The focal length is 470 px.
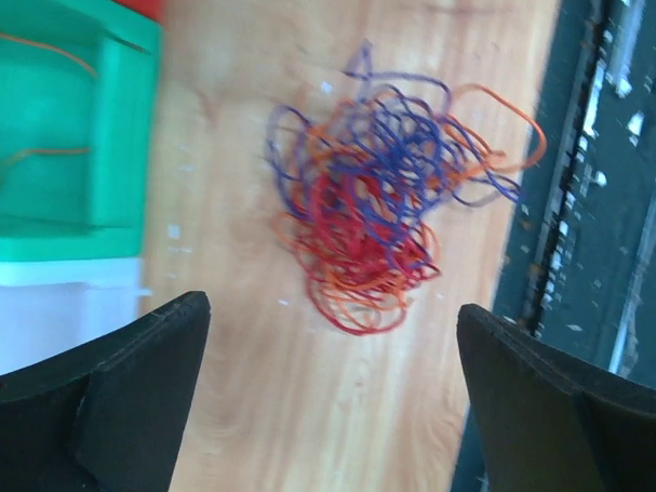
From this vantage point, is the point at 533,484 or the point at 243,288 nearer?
the point at 533,484

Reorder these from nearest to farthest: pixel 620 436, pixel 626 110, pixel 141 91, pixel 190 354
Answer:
pixel 620 436, pixel 190 354, pixel 141 91, pixel 626 110

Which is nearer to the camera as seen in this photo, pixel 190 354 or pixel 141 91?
pixel 190 354

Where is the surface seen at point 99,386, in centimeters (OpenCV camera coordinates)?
(-4.0, 2.4, 8.1)

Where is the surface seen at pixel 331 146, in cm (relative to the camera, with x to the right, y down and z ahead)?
(0.2, -6.1, 28.6)

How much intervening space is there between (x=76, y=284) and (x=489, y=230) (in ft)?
0.850

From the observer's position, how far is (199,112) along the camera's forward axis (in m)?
0.274

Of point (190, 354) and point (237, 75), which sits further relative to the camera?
point (237, 75)

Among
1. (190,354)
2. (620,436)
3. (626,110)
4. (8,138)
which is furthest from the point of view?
(626,110)

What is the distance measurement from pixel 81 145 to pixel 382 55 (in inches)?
7.21

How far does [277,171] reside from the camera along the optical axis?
0.284 meters

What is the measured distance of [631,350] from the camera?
1.085ft

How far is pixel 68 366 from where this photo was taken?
87 mm

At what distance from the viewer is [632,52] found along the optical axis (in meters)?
0.309

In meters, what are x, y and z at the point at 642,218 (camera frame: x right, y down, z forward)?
(0.221, -0.019, 0.322)

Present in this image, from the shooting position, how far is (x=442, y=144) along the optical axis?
0.293m

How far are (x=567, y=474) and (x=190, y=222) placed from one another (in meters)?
0.244

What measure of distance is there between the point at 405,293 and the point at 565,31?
0.202 meters

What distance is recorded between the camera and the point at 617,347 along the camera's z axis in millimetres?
329

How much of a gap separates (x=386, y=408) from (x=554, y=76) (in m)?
0.248

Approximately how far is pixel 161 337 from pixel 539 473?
84 mm

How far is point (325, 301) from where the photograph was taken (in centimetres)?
29.7

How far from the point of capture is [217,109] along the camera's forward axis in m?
0.275
